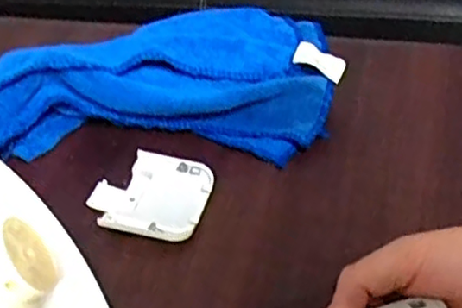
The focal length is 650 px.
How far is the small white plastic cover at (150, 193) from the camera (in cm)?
44.6
